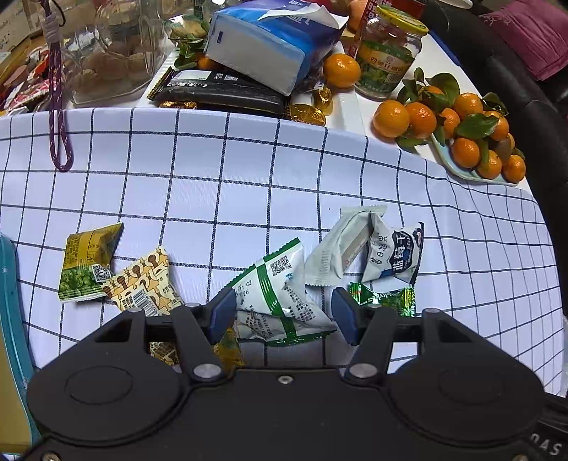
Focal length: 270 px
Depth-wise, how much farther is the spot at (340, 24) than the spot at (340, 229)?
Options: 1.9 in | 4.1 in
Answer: 1.9 in
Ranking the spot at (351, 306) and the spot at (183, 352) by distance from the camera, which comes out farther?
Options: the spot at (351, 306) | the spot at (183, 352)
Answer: the spot at (351, 306)
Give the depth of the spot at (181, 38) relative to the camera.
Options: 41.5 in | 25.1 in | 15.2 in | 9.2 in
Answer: 9.2 in
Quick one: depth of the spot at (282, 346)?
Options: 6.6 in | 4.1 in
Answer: 6.6 in
